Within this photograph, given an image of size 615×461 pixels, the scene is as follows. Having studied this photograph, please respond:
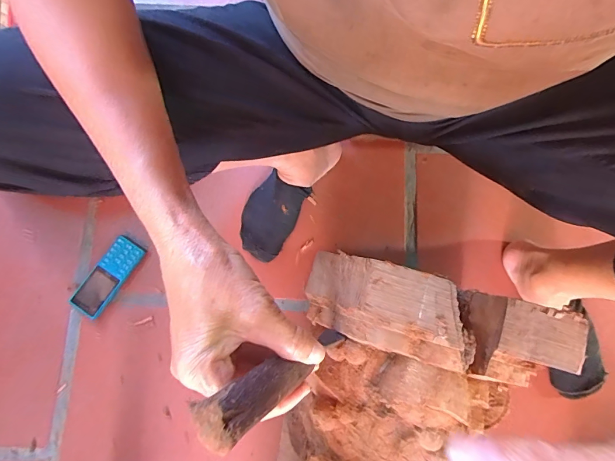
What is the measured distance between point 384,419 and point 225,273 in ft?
0.593

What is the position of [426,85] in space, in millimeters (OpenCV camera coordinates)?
(93, -113, 280)

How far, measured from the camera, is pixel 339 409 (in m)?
0.303

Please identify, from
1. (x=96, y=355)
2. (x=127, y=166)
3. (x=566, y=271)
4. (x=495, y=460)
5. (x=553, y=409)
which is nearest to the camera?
(x=495, y=460)

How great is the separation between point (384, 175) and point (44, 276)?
22.20 inches

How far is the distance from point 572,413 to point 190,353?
0.568 meters

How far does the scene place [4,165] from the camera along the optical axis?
10.20 inches

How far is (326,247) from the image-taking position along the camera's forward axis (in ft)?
1.934

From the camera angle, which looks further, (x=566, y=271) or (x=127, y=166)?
(x=566, y=271)

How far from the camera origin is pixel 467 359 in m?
0.272

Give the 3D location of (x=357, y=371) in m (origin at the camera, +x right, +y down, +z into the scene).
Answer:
(0.042, 0.117, 0.302)

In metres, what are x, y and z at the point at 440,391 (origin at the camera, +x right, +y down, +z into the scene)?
(0.100, 0.121, 0.270)

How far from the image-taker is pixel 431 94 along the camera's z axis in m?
0.287

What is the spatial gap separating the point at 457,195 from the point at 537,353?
37.1 centimetres

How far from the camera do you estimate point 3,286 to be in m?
0.588

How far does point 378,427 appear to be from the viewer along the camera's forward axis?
0.953 ft

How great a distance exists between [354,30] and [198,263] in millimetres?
181

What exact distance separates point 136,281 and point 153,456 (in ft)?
0.832

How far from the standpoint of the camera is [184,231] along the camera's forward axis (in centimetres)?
23.1

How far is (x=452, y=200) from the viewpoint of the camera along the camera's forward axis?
596 mm

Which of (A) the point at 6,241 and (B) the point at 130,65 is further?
(A) the point at 6,241

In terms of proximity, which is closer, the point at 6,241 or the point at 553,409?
the point at 553,409

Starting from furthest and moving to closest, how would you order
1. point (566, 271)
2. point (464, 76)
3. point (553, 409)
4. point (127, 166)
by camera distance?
point (553, 409)
point (566, 271)
point (464, 76)
point (127, 166)
